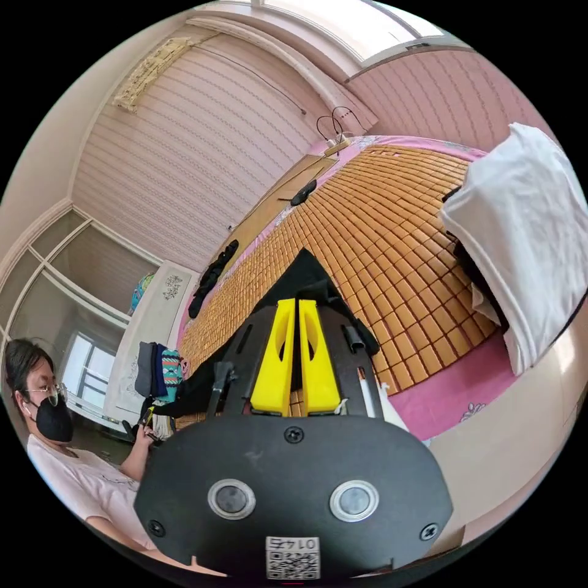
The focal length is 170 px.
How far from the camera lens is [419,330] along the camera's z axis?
0.631 feet

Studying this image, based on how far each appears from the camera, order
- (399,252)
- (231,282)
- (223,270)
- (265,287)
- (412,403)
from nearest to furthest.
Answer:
1. (412,403)
2. (399,252)
3. (265,287)
4. (231,282)
5. (223,270)

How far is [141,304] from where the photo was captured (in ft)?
3.83

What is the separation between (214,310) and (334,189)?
31.16 inches

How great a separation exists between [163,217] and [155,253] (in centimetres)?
44.9

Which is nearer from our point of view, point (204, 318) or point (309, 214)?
point (309, 214)

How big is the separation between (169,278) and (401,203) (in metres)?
1.98

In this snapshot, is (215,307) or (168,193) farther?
(168,193)

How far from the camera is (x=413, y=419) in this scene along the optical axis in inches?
5.95

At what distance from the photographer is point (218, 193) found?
4.332 feet

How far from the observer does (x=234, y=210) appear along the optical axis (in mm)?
1469

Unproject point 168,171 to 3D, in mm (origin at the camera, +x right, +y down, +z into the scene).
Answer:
(-1136, -1144, 1026)

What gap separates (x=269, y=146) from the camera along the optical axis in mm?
1119

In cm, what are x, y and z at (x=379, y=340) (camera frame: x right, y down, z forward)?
(12.5, 6.1, 23.1)

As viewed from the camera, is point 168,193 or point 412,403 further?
point 168,193

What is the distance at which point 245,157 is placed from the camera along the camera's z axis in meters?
1.15

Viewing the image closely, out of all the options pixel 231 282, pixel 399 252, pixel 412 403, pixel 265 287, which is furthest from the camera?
pixel 231 282

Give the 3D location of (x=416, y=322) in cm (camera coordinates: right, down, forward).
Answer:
(16.7, 3.2, 19.9)

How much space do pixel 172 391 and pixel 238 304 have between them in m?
0.58

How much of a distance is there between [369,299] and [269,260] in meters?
0.44

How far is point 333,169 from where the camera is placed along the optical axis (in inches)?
24.62

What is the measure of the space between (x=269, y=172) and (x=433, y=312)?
1635 mm

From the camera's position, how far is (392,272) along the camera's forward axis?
0.838 feet
